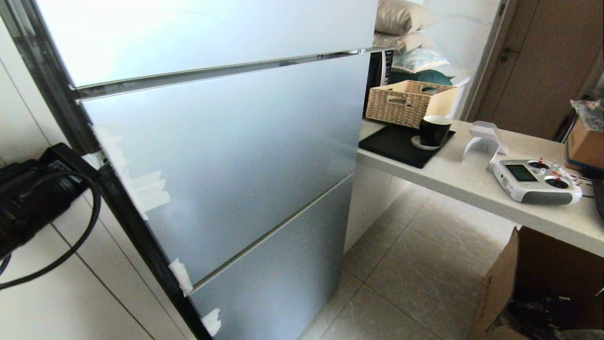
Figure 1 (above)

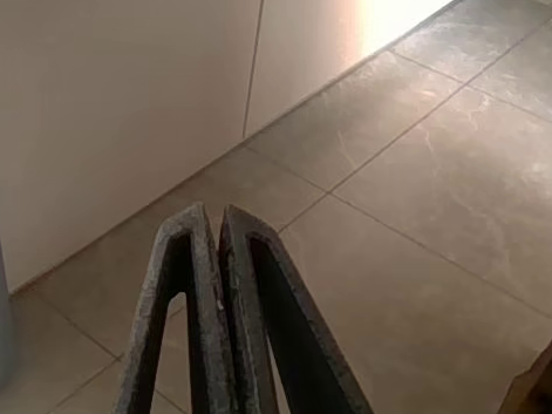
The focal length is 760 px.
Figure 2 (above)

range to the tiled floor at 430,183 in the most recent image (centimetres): 156
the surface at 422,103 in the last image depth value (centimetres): 176
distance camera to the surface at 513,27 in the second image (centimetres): 204
